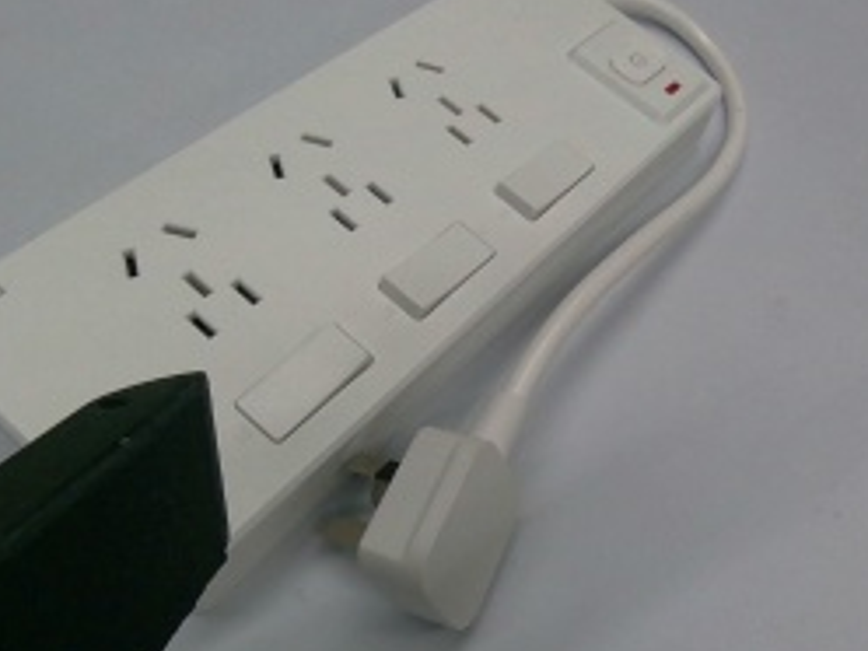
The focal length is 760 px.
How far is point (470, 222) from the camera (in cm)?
19.7
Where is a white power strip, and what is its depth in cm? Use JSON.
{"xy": [309, 260], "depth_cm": 18.2}
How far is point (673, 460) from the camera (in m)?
0.205
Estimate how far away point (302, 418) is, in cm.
16.4
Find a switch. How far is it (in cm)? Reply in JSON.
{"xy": [558, 169], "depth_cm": 20.9}
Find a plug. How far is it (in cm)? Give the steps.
Position in the image: (432, 544)
Edge pixels: (402, 608), (485, 442)
Size in the image = √((485 - 402)² + (608 - 442)²) = 186 px
Actual size ≈ 3.8 cm
Depth = focal length × actual size / size in the image = 760 × 3.8 / 186 = 15.5 cm
